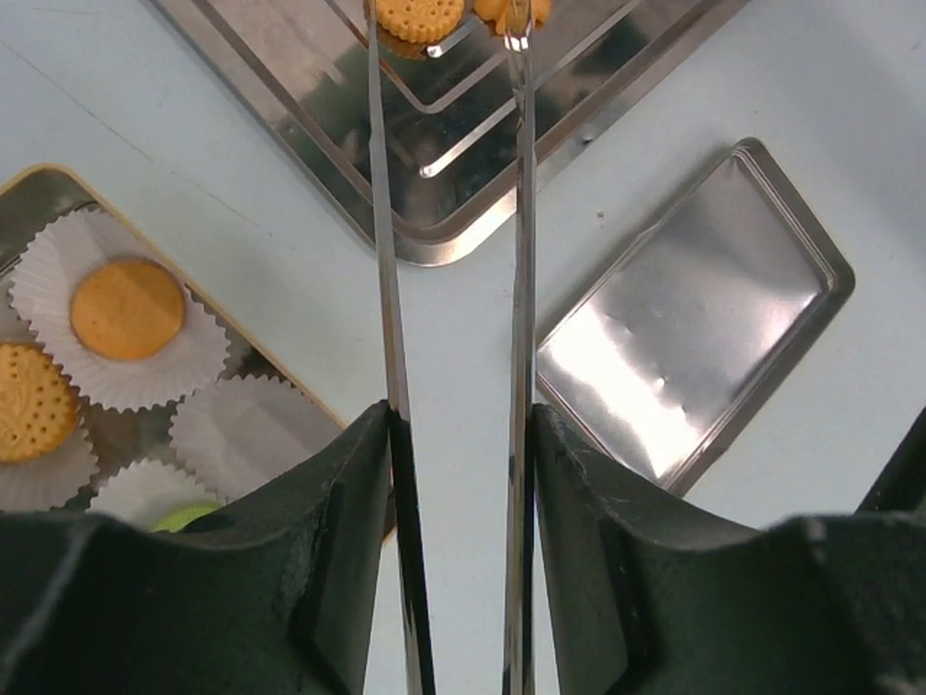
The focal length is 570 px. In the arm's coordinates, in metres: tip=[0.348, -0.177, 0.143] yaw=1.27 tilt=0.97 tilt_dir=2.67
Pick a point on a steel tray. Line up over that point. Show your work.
Steel tray: pixel (709, 310)
Where the gripper would land: (401, 406)
Error right in the image ≈ 0.179 m
Error up in the image ≈ 0.051 m
Image right, in the arm's axes = (cos(yaw), sin(yaw)) = (cos(1.27), sin(1.27)) = (0.296, 0.955)
Image up, in the arm's axes = (-sin(yaw), cos(yaw)) = (-0.955, 0.296)
Move = error right * image right + error up * image up = 0.179 * (0.296, 0.955) + 0.051 * (-0.955, 0.296) = (0.004, 0.186) m
Goal = tip + move = (0.348, -0.177) + (0.004, 0.186) = (0.352, 0.009) m
Length of the move = sqrt(0.004^2 + 0.186^2) = 0.186 m
Lined up to begin with (within 0.02 m)? 0.186 >= 0.02, so no
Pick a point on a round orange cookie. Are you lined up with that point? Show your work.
Round orange cookie: pixel (130, 303)
Where the gripper would land: (401, 406)
Error right in the image ≈ -0.116 m
Error up in the image ≈ 0.046 m
Image right, in the arm's axes = (cos(yaw), sin(yaw)) = (cos(1.27), sin(1.27)) = (0.296, 0.955)
Image up, in the arm's axes = (-sin(yaw), cos(yaw)) = (-0.955, 0.296)
Move = error right * image right + error up * image up = -0.116 * (0.296, 0.955) + 0.046 * (-0.955, 0.296) = (-0.078, -0.097) m
Goal = tip + move = (0.348, -0.177) + (-0.078, -0.097) = (0.270, -0.274) m
Length of the move = sqrt((-0.078)^2 + (-0.097)^2) = 0.124 m
Lined up (within 0.02 m)? 0.124 >= 0.02, so no
